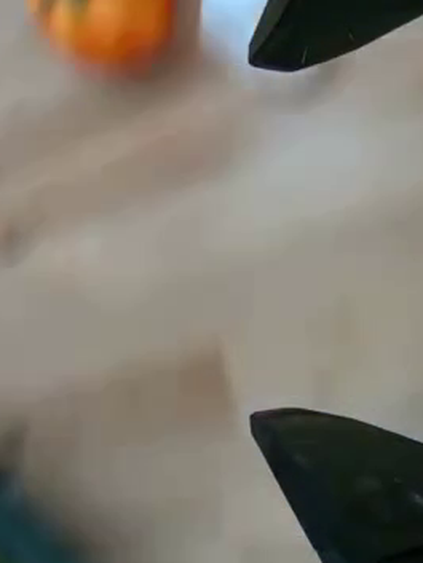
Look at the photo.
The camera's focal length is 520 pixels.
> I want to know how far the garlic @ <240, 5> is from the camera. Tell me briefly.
Roughly 22.1 centimeters from the viewpoint.
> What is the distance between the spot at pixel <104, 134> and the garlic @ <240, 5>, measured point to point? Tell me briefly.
11.5 centimeters
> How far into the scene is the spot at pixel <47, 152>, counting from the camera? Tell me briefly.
Maybe 31.7 centimeters.
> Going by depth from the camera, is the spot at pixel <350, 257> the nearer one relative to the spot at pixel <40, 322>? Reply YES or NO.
YES
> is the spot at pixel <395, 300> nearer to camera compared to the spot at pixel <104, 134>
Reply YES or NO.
YES
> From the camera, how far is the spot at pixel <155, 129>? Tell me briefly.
Approximately 29.3 centimeters.
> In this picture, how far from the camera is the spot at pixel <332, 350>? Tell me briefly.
Close to 26.9 centimeters.
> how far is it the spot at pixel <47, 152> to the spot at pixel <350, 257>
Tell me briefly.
roughly 19.1 centimeters
